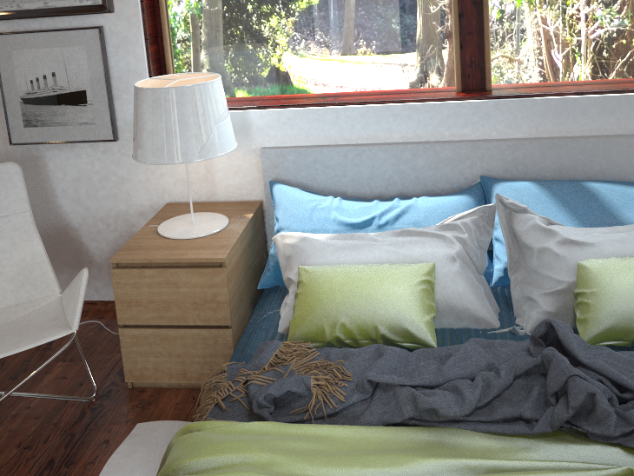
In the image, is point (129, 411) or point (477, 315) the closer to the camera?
point (477, 315)

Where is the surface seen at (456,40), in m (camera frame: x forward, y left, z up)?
(3.03, -0.58, 0.80)

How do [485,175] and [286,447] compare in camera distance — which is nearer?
[286,447]

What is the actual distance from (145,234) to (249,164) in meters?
0.54

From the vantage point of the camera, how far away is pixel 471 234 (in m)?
2.72

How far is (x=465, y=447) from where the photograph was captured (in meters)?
1.92

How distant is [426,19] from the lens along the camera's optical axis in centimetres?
304

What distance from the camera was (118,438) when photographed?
270 cm

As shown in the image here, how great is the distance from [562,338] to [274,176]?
1.50m

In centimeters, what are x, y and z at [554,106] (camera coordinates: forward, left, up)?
(296, -94, 51)

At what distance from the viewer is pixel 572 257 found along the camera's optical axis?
99.2 inches

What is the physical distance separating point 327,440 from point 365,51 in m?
1.72

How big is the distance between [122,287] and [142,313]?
0.12 m

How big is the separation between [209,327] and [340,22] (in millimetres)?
1333

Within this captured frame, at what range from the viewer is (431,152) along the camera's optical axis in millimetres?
3063

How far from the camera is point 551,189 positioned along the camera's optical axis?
290 centimetres

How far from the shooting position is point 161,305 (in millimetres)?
2808

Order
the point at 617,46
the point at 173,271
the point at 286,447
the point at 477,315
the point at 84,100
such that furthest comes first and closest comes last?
the point at 84,100 > the point at 617,46 > the point at 173,271 > the point at 477,315 > the point at 286,447

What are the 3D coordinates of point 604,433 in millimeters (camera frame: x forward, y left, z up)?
(1856, -652, -432)

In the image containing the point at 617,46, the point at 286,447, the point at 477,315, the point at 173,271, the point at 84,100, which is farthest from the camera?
the point at 84,100

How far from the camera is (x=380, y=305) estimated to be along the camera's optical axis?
2.46 m

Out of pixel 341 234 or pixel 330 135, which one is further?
pixel 330 135

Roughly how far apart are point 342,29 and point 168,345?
143cm
